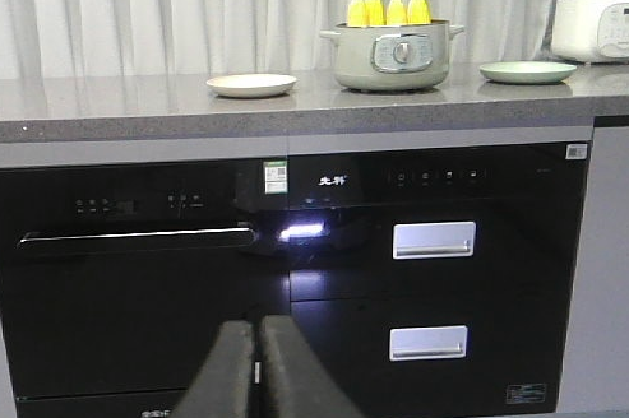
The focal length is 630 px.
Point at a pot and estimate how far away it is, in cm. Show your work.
Pixel: (380, 57)
Endpoints: (392, 27), (394, 90)
Size in pixels = √((394 - 392)² + (90 - 27)²) = 63 px
Actual size ≈ 12.2 cm
Depth = focal length · actual size / size in pixels = 630 · 12.2 / 63 = 122.0 cm
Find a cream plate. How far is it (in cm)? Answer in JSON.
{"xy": [547, 75], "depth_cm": 131.9}
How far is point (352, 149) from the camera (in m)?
1.213
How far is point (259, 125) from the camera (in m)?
1.183
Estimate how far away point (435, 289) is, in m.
1.324
